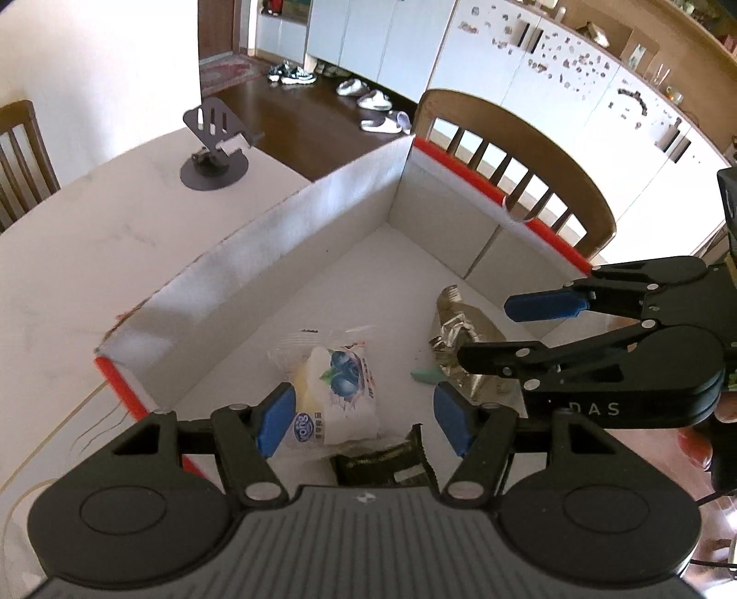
Please tell me the depth of the point at [197, 447] as seen from the camera.
87 mm
The point at [578, 390] and the point at [345, 373]: distance?
140 mm
What distance separates the point at [206, 287] from the point at [286, 231]?
64 mm
closest to cam between the point at [578, 390] and the point at [399, 15]?
the point at [578, 390]
Which of the point at [286, 231] and the point at [206, 287] is at the greater distance from the camera?
the point at [286, 231]
The point at [345, 373] vs the point at [592, 355]: how much deeper into the scene is the first?
94 mm
how far away is the point at [197, 447] from the point at [399, 15]
2057 mm
